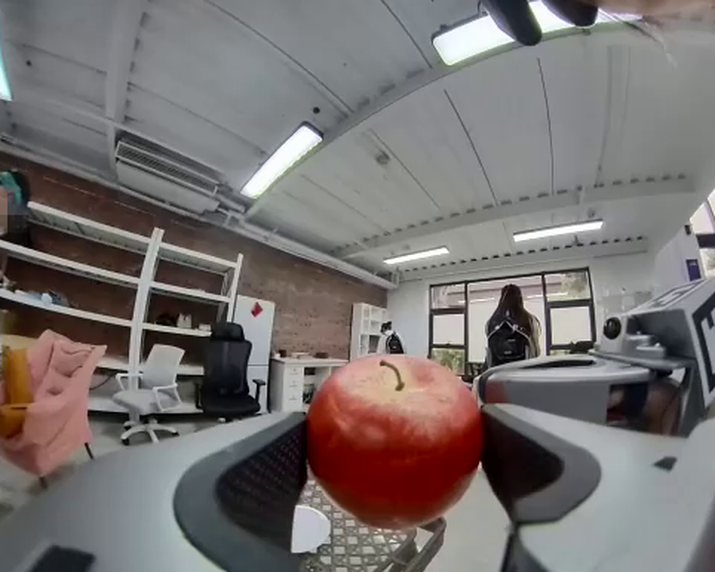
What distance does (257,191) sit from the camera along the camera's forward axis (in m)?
1.953

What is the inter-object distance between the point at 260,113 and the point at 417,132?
1.198m

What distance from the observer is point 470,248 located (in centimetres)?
334.4

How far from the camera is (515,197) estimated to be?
1.959 m

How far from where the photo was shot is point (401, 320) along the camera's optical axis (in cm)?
482.9

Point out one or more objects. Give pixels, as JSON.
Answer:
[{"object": "apple", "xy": [395, 436]}]

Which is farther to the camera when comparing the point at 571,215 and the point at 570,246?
the point at 570,246

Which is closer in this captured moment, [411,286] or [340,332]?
[340,332]

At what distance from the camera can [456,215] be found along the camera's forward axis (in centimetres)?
252.0

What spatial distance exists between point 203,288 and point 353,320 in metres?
2.579

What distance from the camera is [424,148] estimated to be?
5.379 ft

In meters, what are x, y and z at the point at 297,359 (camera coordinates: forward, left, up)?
(2.917, 0.837, -0.998)

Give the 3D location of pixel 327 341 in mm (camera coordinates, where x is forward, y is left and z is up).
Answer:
(3717, 529, -948)

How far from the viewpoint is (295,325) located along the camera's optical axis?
3.320 m

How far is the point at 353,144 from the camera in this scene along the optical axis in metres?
1.708

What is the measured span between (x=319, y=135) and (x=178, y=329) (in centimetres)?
203.6

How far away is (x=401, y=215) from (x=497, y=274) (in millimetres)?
2429

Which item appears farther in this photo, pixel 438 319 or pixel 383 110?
pixel 438 319
